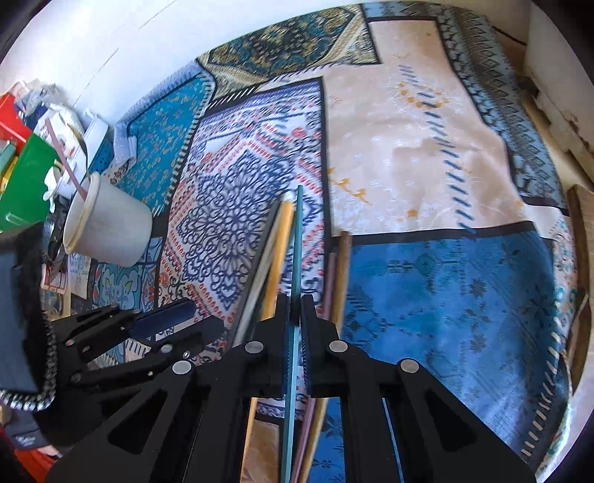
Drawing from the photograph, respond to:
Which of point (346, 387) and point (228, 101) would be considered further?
point (228, 101)

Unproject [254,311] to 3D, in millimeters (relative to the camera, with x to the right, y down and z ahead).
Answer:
(-25, 46, 156)

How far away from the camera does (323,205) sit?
16.5cm

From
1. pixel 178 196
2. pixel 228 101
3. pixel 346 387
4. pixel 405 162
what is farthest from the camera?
pixel 228 101

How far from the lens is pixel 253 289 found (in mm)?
161

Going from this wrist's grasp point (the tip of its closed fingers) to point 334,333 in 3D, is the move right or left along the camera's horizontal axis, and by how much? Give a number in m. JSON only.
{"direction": "right", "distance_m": 0.017}

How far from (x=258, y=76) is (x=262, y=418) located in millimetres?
386

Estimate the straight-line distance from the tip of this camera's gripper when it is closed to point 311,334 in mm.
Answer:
43

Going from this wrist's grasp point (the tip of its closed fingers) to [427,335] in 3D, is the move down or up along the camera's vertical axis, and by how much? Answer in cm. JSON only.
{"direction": "down", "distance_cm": 2.0}

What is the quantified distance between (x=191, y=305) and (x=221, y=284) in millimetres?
31

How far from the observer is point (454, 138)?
140mm

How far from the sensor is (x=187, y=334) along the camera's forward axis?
4.86 inches

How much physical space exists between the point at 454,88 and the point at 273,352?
0.283m

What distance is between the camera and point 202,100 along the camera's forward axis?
11.27 inches

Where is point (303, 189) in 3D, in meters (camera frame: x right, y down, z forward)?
(0.010, -0.043, 0.172)

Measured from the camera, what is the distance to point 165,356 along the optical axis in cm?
10.0

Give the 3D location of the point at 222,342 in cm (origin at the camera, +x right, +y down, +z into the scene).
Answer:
(-5.3, 7.6, 16.4)

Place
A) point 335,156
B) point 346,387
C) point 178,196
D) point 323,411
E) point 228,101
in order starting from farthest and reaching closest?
point 228,101, point 178,196, point 335,156, point 323,411, point 346,387

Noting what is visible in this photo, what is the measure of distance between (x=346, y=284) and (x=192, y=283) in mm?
132

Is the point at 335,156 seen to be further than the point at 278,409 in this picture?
Yes

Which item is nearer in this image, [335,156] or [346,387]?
[346,387]

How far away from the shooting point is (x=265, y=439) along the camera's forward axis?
128 mm

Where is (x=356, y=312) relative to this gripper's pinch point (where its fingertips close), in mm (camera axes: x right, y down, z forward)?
(41, 6, 8)

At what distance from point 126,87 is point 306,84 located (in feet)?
1.156

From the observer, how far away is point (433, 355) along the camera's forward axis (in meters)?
0.111

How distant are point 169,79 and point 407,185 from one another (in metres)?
0.386

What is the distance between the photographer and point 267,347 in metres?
0.081
